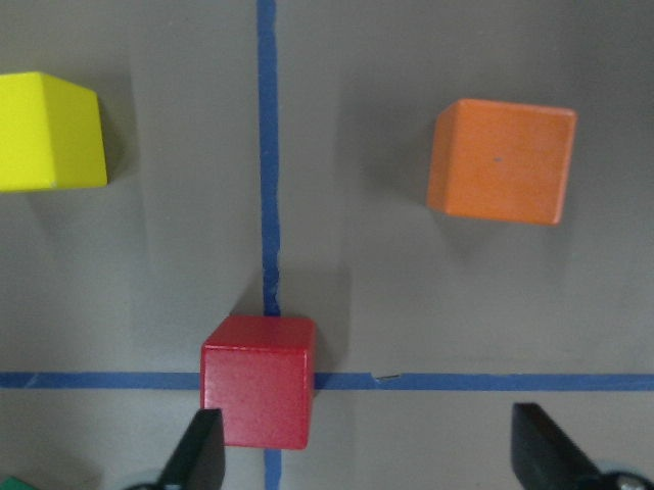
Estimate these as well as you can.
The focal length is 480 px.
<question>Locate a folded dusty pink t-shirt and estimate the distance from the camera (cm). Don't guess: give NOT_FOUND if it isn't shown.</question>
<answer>NOT_FOUND</answer>
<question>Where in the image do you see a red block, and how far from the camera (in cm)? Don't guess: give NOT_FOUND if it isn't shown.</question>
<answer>x=257, y=380, 21.4 centimeters</answer>
